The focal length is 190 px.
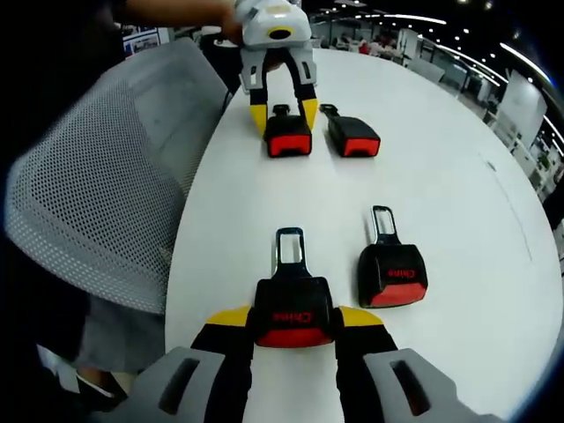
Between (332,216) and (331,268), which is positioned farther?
(332,216)

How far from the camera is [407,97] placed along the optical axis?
390mm

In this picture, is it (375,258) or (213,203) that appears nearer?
(375,258)

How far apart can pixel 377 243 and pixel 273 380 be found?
0.428ft

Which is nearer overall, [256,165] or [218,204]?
[218,204]

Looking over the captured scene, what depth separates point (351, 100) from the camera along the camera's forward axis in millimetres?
321

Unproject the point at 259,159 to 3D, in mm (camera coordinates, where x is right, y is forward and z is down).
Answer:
(-34, 216, -72)

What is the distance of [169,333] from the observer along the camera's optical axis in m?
0.11

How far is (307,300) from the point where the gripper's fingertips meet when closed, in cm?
2.2

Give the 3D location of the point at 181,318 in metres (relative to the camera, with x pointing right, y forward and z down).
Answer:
(-0.087, 0.121, 0.082)

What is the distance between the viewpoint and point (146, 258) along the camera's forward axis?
0.13 metres

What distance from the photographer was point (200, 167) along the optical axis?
0.21 m

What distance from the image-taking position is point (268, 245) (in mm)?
157

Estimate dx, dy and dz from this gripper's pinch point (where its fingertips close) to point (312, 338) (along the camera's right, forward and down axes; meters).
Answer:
(0.011, -0.032, 0.009)

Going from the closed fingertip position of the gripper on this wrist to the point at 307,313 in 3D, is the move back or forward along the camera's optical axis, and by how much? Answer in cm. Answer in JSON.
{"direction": "back", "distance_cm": 2.4}

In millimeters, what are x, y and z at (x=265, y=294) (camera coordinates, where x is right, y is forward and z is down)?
(-14, 113, 49)

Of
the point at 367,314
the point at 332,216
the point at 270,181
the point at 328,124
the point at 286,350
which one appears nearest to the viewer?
the point at 367,314

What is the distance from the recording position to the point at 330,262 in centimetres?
14.7

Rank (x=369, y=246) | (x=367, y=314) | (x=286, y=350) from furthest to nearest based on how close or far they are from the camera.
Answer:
(x=369, y=246)
(x=286, y=350)
(x=367, y=314)

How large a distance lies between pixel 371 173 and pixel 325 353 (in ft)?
0.63

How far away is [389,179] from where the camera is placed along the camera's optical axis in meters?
0.20

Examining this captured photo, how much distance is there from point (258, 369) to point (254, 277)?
0.245 feet

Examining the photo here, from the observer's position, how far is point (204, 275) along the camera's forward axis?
0.14 metres

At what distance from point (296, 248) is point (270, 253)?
2.2 centimetres

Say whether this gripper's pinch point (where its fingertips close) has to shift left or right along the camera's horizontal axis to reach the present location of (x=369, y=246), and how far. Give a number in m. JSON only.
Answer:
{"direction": "right", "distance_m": 0.059}

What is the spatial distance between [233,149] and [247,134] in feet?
0.12

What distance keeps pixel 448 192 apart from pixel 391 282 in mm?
190
